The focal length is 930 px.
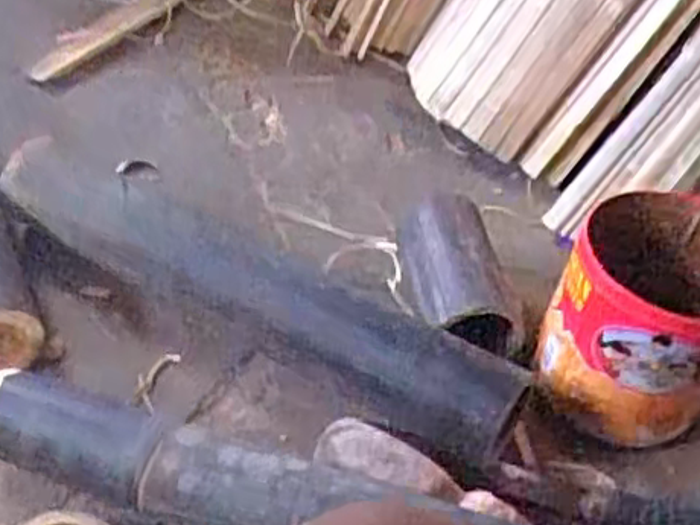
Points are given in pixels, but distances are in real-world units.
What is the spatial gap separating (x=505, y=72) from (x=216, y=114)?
0.33 m

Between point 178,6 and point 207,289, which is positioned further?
point 178,6

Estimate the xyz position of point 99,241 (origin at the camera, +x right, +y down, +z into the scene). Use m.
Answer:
(-0.226, -0.019, 0.830)

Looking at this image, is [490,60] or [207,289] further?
[490,60]

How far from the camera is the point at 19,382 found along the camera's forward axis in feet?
2.21

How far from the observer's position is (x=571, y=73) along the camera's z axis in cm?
98.5

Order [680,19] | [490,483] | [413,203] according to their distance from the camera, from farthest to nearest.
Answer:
[413,203] → [680,19] → [490,483]

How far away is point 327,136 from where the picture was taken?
1088mm

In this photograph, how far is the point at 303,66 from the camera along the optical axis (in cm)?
122.8

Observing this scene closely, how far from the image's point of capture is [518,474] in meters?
0.75

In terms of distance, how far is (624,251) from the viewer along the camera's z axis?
2.573 ft

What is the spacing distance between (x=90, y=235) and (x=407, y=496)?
15.36 inches

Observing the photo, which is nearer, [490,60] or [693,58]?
[693,58]

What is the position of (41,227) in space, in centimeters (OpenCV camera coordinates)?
(-28.0, -3.2, 83.4)

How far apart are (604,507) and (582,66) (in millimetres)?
469

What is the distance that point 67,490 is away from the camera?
26.05 inches

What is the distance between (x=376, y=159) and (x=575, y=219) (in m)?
0.23

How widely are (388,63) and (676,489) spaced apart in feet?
2.17

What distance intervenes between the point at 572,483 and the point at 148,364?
36.6 cm

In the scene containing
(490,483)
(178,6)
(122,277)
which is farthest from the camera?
(178,6)

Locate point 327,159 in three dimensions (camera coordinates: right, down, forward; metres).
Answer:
(-0.026, -0.117, 1.072)

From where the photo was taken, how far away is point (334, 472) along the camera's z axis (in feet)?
2.01

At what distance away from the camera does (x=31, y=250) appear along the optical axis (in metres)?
0.82
